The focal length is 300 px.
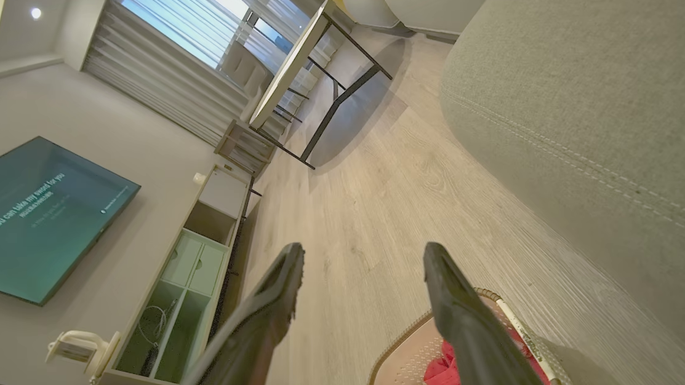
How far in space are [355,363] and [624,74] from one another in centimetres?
81.1

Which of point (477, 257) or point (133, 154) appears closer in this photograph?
point (477, 257)

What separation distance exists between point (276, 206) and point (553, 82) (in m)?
2.154

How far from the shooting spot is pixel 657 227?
18.9cm

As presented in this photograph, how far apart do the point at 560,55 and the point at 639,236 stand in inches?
6.26

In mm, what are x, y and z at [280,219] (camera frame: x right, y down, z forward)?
(-408, 183, 2040)

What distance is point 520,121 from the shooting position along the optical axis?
29.5cm

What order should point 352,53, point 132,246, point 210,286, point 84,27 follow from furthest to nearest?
point 84,27
point 352,53
point 132,246
point 210,286

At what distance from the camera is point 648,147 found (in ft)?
0.591

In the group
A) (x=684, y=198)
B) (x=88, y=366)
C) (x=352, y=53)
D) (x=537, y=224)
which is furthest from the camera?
(x=352, y=53)

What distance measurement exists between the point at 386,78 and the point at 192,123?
10.151 ft

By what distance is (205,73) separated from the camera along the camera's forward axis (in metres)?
3.754

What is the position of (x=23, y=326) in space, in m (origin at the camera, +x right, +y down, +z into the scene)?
(-1.705, 0.716, 1.638)

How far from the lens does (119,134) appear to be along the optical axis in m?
3.229

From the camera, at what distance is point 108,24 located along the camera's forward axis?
3528 millimetres

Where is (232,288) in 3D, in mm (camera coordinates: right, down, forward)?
(-768, 681, 2174)

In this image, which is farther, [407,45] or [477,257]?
[407,45]

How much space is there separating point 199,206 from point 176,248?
1.728 feet

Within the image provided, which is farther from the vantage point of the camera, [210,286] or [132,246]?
[132,246]

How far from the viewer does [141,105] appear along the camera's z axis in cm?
386.7

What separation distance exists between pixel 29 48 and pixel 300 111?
113.37 inches

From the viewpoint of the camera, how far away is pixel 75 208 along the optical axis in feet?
7.376

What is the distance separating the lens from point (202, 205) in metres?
2.339
